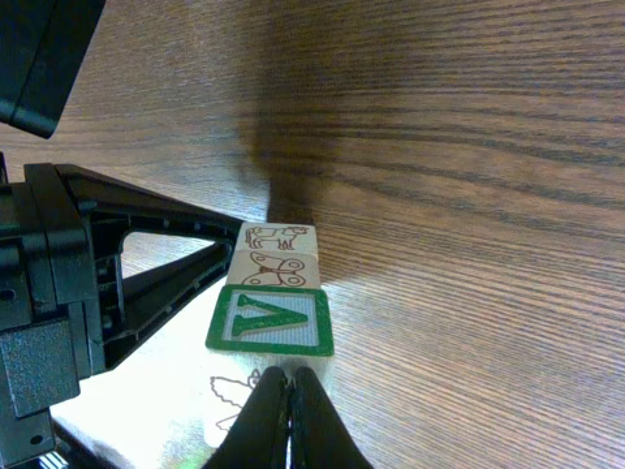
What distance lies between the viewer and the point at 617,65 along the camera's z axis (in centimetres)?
11.1

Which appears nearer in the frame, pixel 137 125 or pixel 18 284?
pixel 18 284

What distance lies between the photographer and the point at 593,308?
130mm

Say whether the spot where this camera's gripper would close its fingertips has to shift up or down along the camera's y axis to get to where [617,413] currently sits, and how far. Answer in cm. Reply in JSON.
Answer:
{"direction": "down", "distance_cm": 2.1}

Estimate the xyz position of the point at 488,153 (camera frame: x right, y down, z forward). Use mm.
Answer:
(54, -25, 133)

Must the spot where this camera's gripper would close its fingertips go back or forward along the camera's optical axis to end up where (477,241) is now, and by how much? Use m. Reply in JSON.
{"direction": "forward", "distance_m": 0.049}

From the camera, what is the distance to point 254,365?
0.097 meters

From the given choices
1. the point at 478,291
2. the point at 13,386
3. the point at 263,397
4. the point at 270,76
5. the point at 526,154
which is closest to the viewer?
the point at 263,397

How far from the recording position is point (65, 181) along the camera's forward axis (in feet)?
0.449

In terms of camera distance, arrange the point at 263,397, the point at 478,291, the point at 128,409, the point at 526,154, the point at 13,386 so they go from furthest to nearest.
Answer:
1. the point at 128,409
2. the point at 478,291
3. the point at 526,154
4. the point at 13,386
5. the point at 263,397

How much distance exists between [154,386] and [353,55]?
0.268 meters

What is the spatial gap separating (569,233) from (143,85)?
0.198 metres

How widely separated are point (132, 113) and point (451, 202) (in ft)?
0.573

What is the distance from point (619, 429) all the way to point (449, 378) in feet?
0.169

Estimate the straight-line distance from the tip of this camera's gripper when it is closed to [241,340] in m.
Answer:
0.015

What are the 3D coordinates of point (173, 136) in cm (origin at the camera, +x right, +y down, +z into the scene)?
(-7.1, -5.0, 21.1)

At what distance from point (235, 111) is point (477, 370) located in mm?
143

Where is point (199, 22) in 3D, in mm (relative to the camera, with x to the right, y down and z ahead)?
(-49, -92, 180)

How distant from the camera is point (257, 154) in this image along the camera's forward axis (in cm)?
18.4

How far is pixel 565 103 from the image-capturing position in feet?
0.390

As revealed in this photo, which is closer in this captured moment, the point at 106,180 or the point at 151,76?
the point at 106,180

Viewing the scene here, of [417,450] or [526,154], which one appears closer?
[526,154]

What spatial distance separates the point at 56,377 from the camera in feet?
0.347

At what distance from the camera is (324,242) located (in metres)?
0.178

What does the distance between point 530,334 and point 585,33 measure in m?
0.090

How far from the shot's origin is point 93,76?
0.769 feet

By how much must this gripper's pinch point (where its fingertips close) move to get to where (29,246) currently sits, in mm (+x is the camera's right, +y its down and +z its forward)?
(-61, -32, 1)
